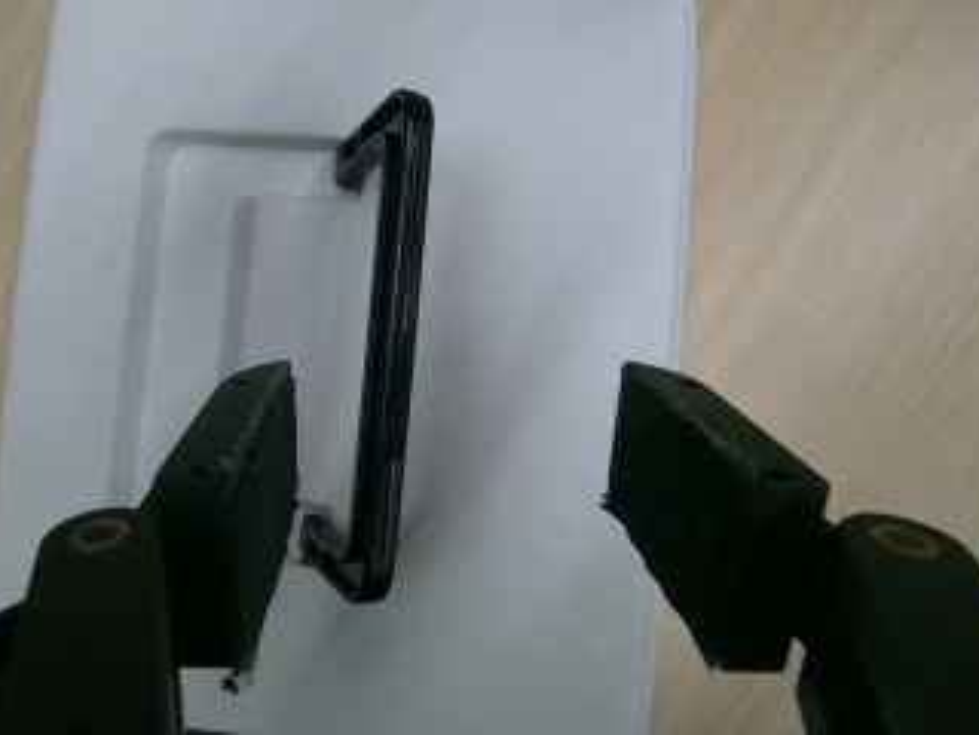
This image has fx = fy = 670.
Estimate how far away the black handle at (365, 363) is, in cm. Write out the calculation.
Real size: about 10.5 cm
Endpoints: (344, 595), (391, 92)
Size in the image = sqrt((391 - 344)^2 + (595 - 92)^2) = 505 px
Depth = focal length * real size / size in the image = 670 * 10.5 / 505 = 13.9 cm
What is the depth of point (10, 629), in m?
0.066
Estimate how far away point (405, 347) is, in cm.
13.0
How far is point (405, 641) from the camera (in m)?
0.170
